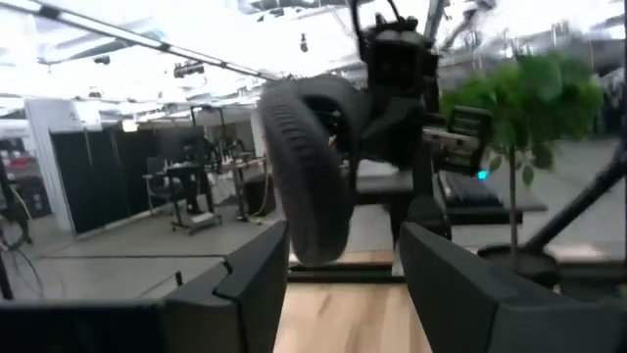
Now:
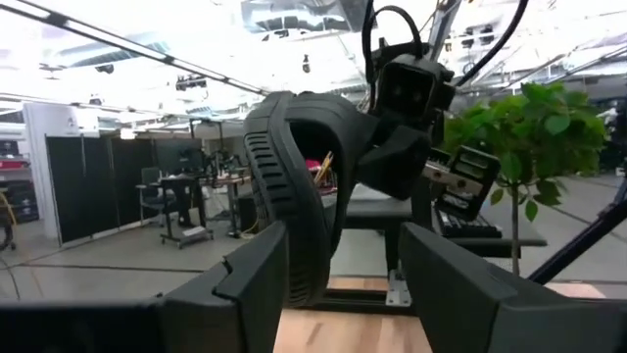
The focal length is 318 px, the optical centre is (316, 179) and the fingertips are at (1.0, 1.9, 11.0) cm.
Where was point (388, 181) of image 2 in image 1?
[387, 154]
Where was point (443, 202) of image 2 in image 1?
[444, 162]
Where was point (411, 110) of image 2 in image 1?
[401, 82]
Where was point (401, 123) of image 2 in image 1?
[393, 95]
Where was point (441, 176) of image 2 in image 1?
[439, 138]
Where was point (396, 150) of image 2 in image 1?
[395, 119]
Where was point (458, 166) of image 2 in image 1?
[454, 125]
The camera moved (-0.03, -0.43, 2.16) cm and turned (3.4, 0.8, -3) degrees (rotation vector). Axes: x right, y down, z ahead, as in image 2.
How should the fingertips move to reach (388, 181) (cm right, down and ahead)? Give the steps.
Match in image 1: (387, 154)
Lens distortion: small
Without the rotation = (387, 154) rotated by (-3.4, -0.8, 3) degrees = (383, 177)
Shift in x = 383 − 388 = -5 px, too small to triangulate
Depth by eye ≈ 24.4 cm
Right of the camera = (x − centre x) × depth / focal length = (388 − 316) × 24.4 / 318 = 5.5 cm
Down from the camera = (y − centre y) × depth / focal length = (181 − 179) × 24.4 / 318 = 0.2 cm
From the fingertips = (right, down, depth) − fingertips = (5.5, 0.2, 24.4) − (1.0, 1.9, 11.0) = (4.5, -1.7, 13.4) cm
Between the fingers? no
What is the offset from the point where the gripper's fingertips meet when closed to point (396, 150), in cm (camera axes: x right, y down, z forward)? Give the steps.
Match in image 1: (395, 119)
Lens distortion: small
Without the rotation = (395, 119) rotated by (-3.4, -0.8, 3) degrees = (392, 143)
Shift in y = 143 − 150 = -7 px, too small to triangulate
Depth by eye ≈ 23.6 cm
Right of the camera = (x − centre x) × depth / focal length = (396 − 316) × 23.6 / 318 = 5.9 cm
Down from the camera = (y − centre y) × depth / focal length = (150 − 179) × 23.6 / 318 = -2.2 cm
From the fingertips = (right, down, depth) − fingertips = (5.9, -2.2, 23.6) − (1.0, 1.9, 11.0) = (4.9, -4.1, 12.6) cm
Between the fingers? no
